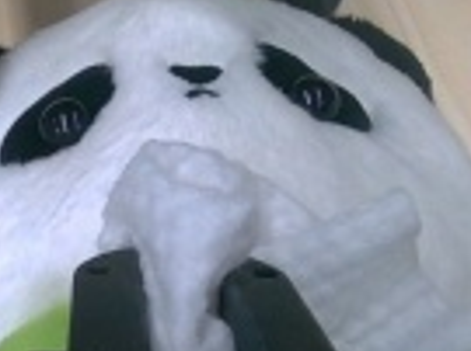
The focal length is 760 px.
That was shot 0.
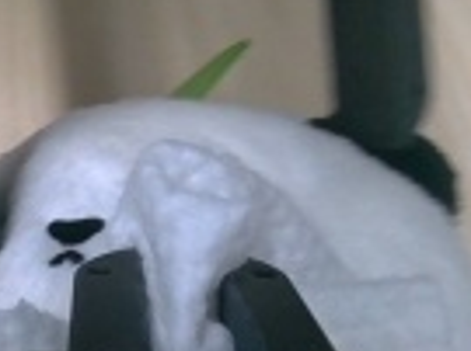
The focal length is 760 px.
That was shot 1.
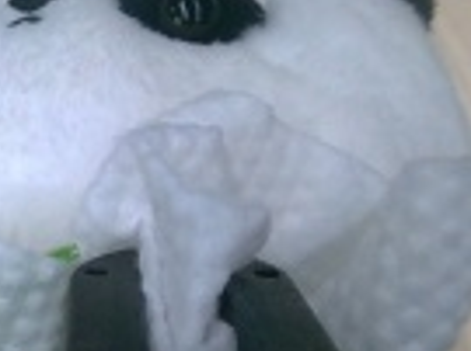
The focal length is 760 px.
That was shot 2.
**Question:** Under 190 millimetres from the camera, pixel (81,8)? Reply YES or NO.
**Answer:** YES

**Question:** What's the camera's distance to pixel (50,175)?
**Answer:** 106 millimetres

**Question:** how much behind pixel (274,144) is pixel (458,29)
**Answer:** 150 millimetres

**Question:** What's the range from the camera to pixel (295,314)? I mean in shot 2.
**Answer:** 90 millimetres

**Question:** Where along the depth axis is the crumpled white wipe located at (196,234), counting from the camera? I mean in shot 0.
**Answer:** 101 millimetres

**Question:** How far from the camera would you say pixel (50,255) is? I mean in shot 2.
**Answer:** 104 millimetres

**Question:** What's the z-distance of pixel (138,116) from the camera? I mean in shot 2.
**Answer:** 109 millimetres

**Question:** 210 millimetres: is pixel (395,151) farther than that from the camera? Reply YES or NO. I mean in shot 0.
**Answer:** NO

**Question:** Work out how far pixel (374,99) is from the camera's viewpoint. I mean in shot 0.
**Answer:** 155 millimetres

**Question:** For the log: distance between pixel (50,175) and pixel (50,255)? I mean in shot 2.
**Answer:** 12 millimetres

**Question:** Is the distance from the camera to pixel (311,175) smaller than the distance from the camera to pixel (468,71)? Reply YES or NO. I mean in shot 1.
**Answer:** YES

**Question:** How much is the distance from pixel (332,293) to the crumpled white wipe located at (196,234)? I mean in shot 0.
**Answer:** 23 millimetres

